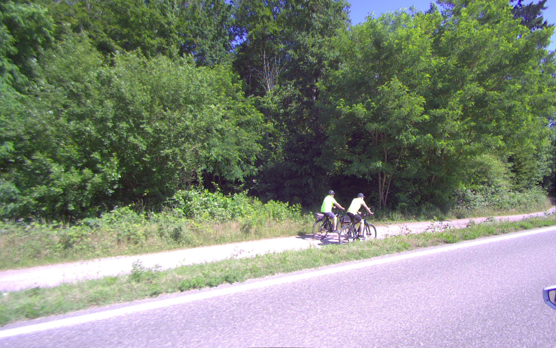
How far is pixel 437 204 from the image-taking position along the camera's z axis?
1845 cm

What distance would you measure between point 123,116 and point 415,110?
12108 millimetres

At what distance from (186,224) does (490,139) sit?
48.3 ft

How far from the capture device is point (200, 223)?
1062 centimetres

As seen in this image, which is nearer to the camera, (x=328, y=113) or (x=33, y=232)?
(x=33, y=232)

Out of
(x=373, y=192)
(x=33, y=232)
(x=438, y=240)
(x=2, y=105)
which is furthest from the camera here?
(x=373, y=192)

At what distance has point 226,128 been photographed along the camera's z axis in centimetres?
1172

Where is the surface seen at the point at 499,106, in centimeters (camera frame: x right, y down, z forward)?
(1121, -339, 1459)

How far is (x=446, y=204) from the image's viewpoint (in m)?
17.6

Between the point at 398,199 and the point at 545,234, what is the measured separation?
9.21m

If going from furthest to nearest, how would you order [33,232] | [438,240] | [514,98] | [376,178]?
[376,178] > [514,98] > [33,232] > [438,240]

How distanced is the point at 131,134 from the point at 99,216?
320 centimetres

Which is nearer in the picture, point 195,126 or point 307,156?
point 195,126

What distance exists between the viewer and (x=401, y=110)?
12241mm

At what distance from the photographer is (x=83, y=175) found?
339 inches

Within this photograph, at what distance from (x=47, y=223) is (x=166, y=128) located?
448 cm

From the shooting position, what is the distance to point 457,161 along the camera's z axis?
56.4 feet

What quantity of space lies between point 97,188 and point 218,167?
10.9 meters

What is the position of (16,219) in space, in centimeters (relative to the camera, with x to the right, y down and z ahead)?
(-813, 129, 879)

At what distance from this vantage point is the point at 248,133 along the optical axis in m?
18.7

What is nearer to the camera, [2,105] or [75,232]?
[75,232]

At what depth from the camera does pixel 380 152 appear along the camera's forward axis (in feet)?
55.2

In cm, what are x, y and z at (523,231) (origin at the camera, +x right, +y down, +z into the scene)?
(700, 154, 821)
